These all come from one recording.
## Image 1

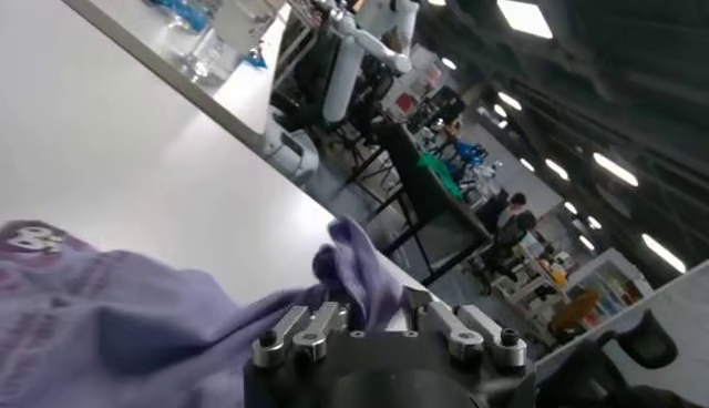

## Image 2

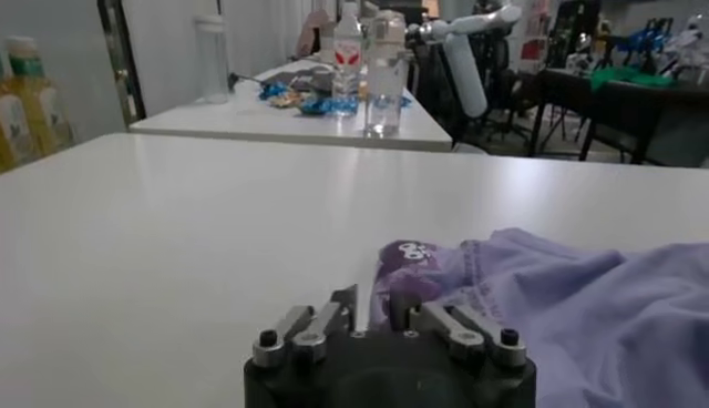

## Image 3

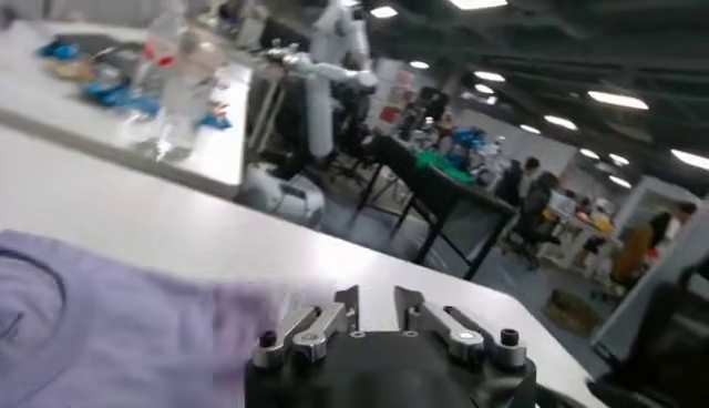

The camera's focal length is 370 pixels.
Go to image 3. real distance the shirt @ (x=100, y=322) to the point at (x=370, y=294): 30.3 cm
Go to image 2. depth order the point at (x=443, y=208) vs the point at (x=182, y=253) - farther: the point at (x=443, y=208)
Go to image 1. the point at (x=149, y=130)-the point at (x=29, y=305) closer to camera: the point at (x=29, y=305)
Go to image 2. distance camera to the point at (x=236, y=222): 35.0 cm
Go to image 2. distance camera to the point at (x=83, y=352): 20.7 cm
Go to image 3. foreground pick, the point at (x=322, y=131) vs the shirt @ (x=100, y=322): the shirt @ (x=100, y=322)
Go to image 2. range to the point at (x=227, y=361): 20.5 cm
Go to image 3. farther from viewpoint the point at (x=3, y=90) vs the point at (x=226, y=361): the point at (x=3, y=90)
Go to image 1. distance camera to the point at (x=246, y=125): 56.7 cm
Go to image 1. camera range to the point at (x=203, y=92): 53.2 cm
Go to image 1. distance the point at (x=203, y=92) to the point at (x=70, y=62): 18.8 cm
